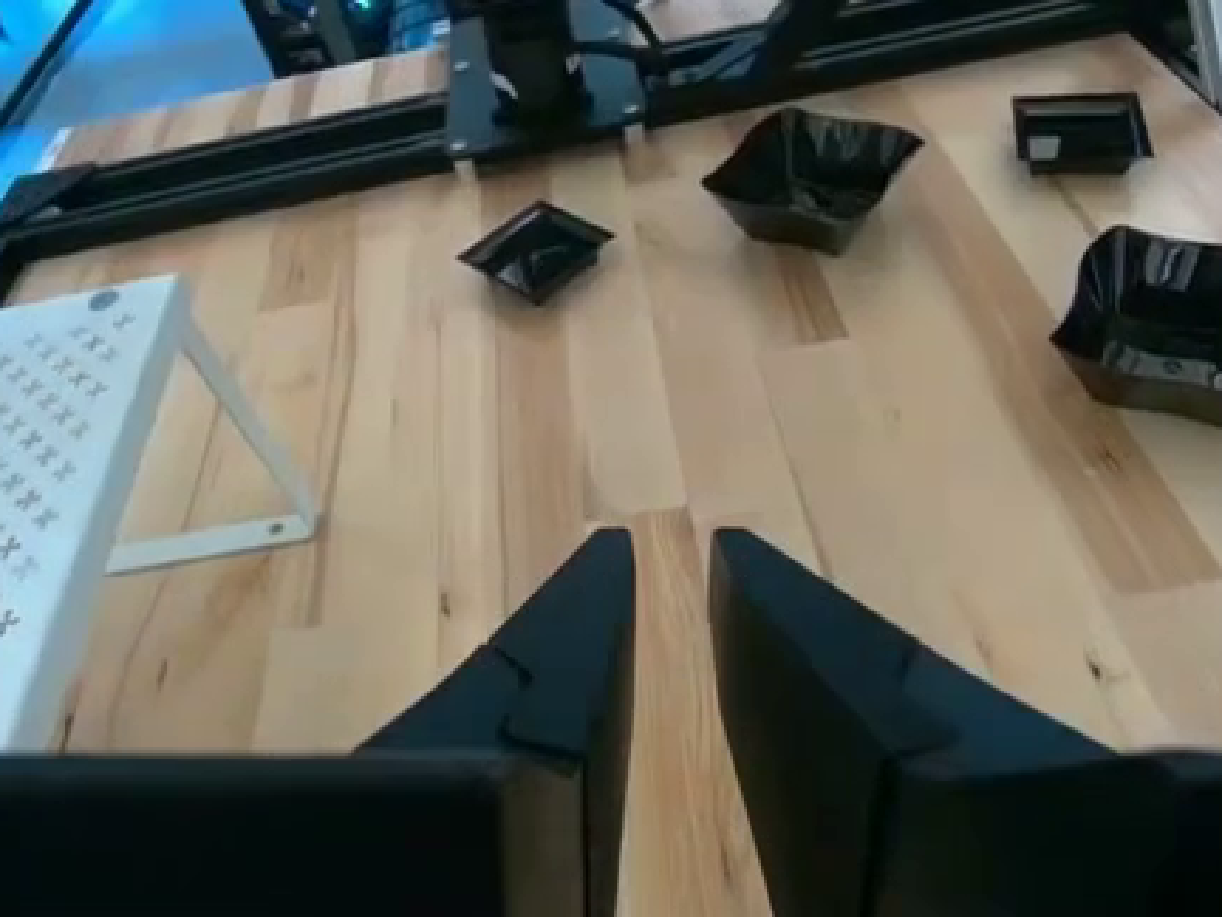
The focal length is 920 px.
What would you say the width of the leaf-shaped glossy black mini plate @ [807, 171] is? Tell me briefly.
Just about 7.7 centimeters.

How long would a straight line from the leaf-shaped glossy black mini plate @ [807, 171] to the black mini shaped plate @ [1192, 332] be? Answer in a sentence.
That's roughly 20.0 centimeters.

